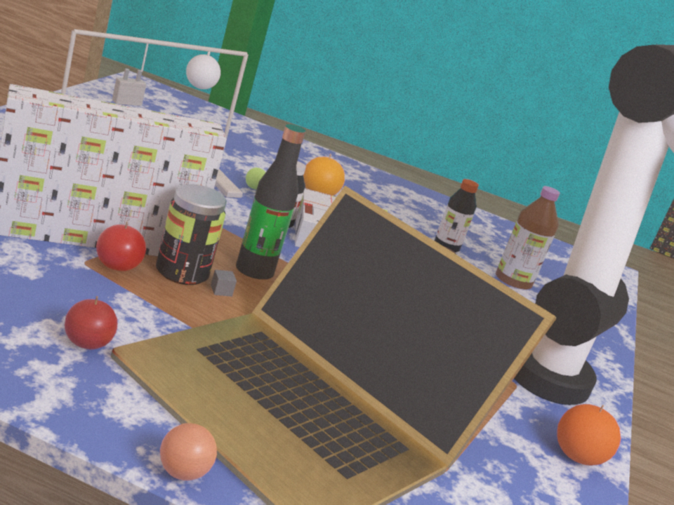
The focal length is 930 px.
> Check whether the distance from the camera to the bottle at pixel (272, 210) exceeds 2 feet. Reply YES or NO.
YES
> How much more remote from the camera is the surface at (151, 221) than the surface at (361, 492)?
about 1.1 feet
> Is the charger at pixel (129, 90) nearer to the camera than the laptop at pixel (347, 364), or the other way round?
the laptop
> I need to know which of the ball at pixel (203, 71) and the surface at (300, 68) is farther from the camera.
the surface at (300, 68)
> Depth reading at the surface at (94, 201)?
about 4.2 feet
